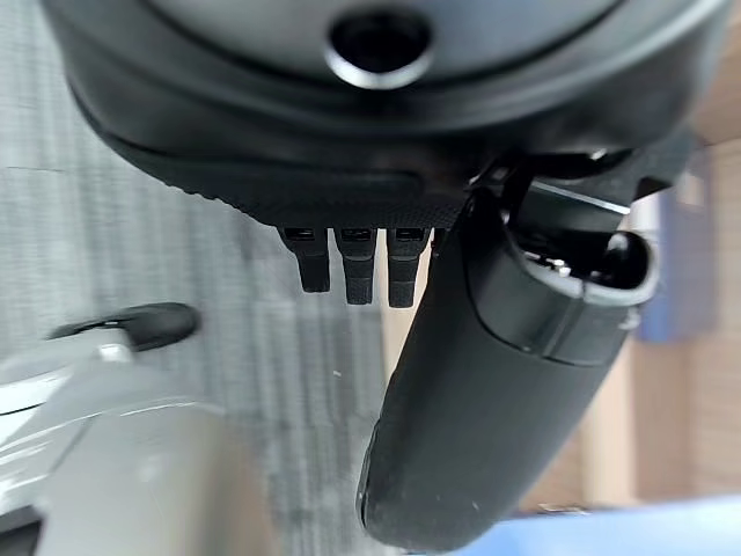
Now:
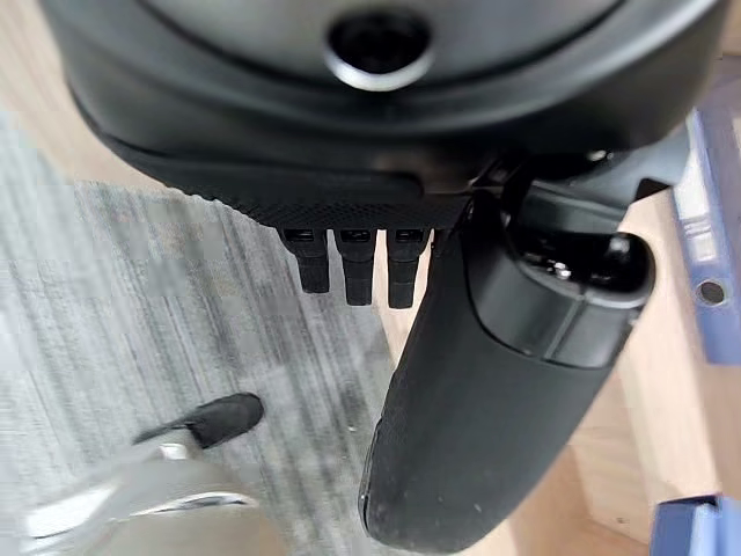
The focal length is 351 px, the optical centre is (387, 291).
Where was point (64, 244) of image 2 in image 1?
hidden
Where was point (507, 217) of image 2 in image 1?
on the gripper
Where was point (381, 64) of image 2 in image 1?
on the gripper
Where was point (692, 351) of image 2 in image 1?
hidden
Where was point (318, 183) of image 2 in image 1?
on the gripper
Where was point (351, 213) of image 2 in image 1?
on the gripper
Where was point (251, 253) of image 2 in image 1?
hidden
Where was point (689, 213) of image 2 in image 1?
hidden
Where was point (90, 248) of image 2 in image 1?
hidden
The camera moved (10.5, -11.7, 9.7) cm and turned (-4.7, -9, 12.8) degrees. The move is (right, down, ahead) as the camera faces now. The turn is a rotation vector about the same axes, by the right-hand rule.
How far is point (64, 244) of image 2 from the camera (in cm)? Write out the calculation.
Same point in image 1: hidden, so can't triangulate
Depth ≈ 51.1 cm
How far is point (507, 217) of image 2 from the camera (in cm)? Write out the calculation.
Same point in image 1: it moves with the camera, so can't triangulate
Depth ≈ 6.3 cm
